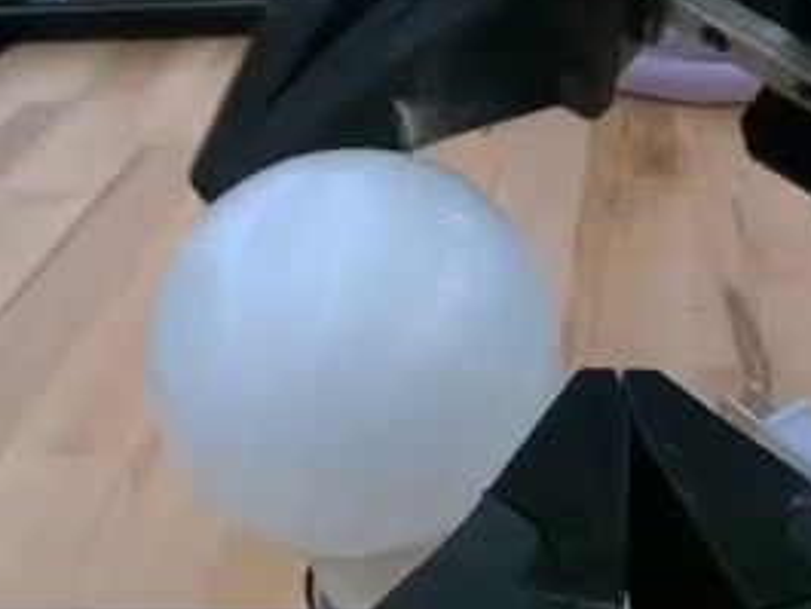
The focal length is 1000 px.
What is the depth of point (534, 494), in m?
0.073
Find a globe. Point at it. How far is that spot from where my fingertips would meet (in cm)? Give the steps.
Where the fingertips would meet: pixel (635, 418), depth ≈ 11.0 cm
Globe: pixel (356, 350), depth ≈ 12.3 cm
Forward = object depth - fingertip depth = 12.3 - 11.0 = 1.3 cm
Right of the fingertips ≈ -3.3 cm
Down from the fingertips ≈ -0.6 cm
Straight-line distance = √(forward² + right² + down²) = √(1.3² + (-3.3)² + (-0.6)²) = 3.6 cm
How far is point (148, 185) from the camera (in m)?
0.445
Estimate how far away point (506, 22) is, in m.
0.174
